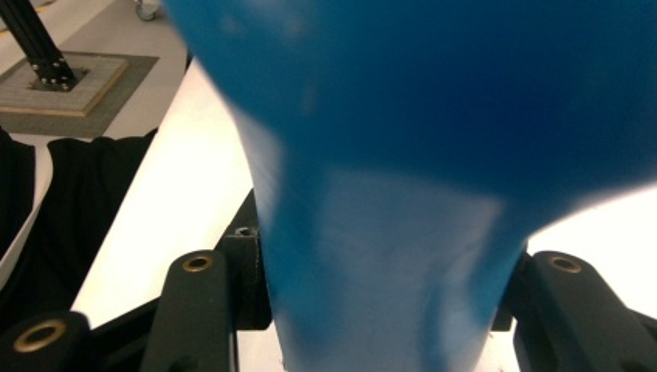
Input: Looking at this photo, what's the depth of the blue bottle near (388, 233) (metres)? Answer in a sentence.
Output: The blue bottle near (388, 233) lies at roughly 0.054 metres from the camera.
Input: Depth of the spot at pixel (101, 140) from the viewer (metres)? Answer in a sentence.
Output: From the lens, the spot at pixel (101, 140) is about 0.416 metres away.
Input: From the camera, how far is the spot at pixel (79, 82) (metres)? Answer in a sentence.
Output: From where the picture was taken, the spot at pixel (79, 82) is about 1.328 metres away.
Input: Tell me how far into the scene the spot at pixel (135, 211) sits, measured from the camera. (in metres) Answer in a sentence.
Output: From the viewpoint of this photo, the spot at pixel (135, 211) is 0.239 metres away.
Input: The spot at pixel (271, 299) vs the spot at pixel (634, 253), which is nearer the lens? Answer in a sentence.
Output: Of the spot at pixel (271, 299) and the spot at pixel (634, 253), the shallower in depth is the spot at pixel (271, 299).
